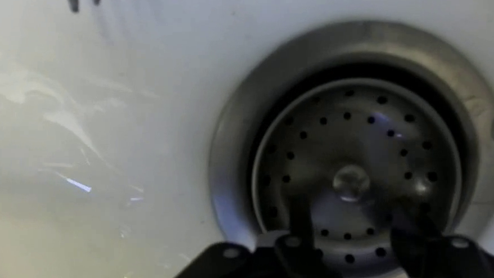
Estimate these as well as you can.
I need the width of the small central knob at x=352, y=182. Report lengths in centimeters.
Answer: 1.3 centimeters
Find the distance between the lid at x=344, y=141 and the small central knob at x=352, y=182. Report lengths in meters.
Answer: 0.016 meters
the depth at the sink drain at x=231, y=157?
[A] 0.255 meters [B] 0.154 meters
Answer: [B]
